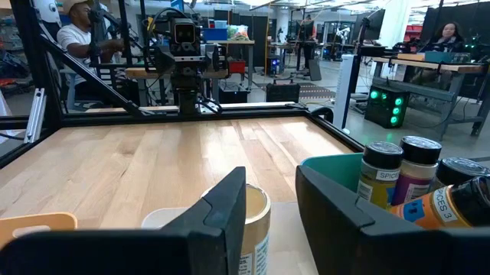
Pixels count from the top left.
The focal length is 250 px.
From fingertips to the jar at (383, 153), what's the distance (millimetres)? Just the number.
253
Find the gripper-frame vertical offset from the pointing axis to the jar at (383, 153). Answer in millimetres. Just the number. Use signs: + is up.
-70
